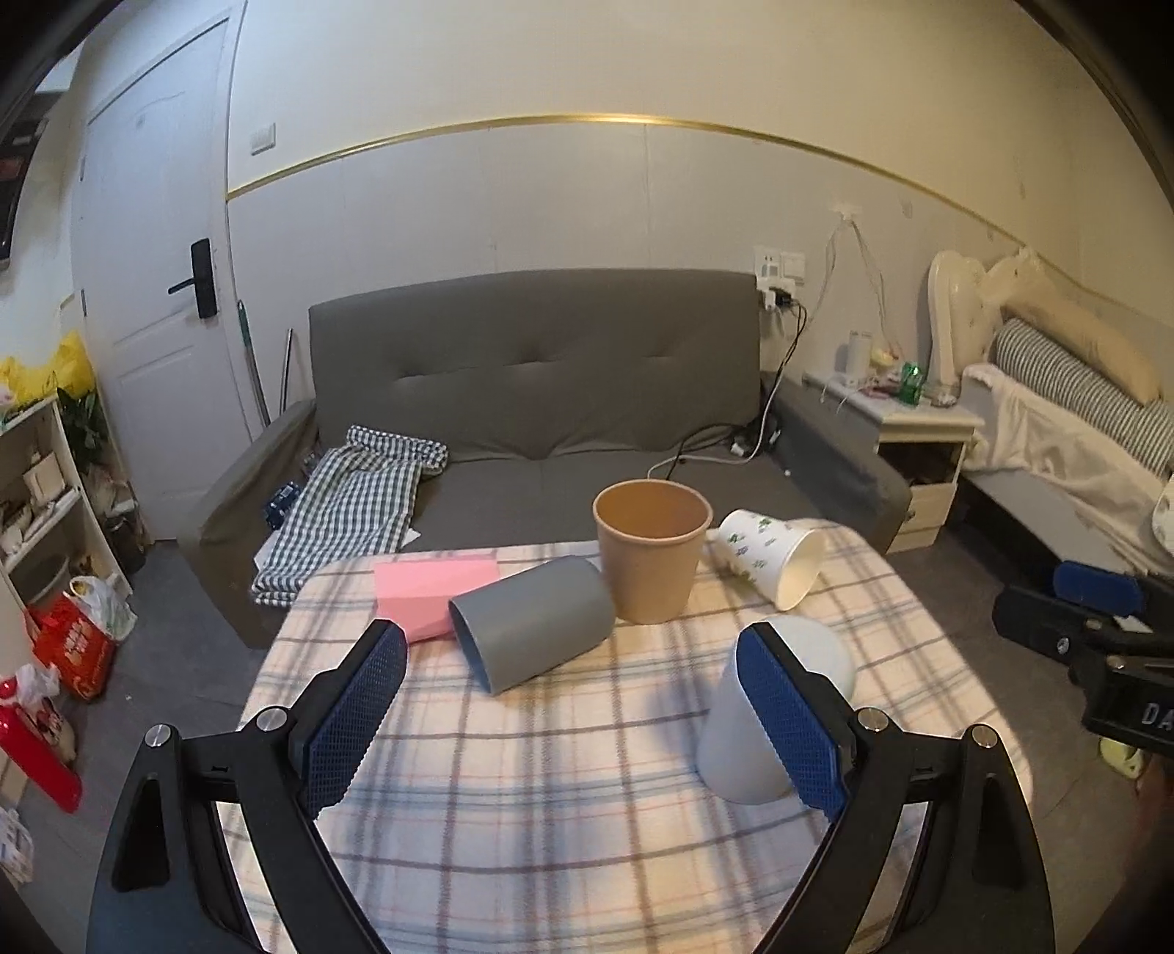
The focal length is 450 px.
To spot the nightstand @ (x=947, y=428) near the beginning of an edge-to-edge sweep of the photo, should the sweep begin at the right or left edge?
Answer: right
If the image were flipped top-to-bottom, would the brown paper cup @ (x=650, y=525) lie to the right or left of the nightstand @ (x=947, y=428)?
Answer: left
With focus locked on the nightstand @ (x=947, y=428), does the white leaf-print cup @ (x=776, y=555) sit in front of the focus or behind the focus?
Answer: in front of the focus
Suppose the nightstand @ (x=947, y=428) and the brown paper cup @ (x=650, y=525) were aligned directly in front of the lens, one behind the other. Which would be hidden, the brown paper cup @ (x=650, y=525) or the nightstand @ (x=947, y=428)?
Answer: the nightstand
